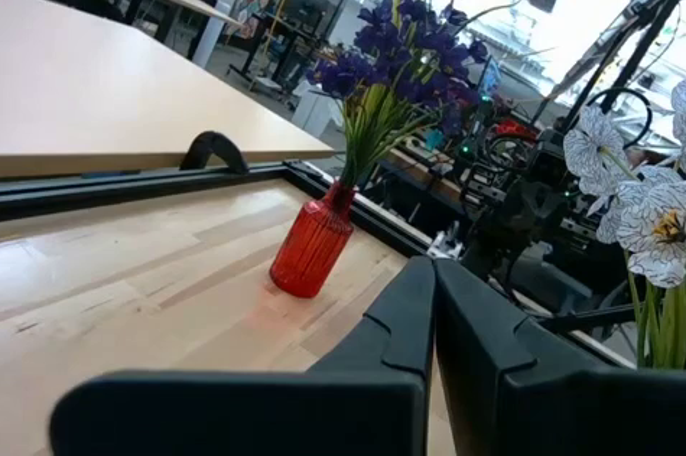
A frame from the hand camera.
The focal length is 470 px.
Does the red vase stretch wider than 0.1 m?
no
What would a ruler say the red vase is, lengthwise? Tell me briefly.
It measures roughly 0.126 m.
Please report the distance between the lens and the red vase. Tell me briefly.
Maybe 0.477 m.
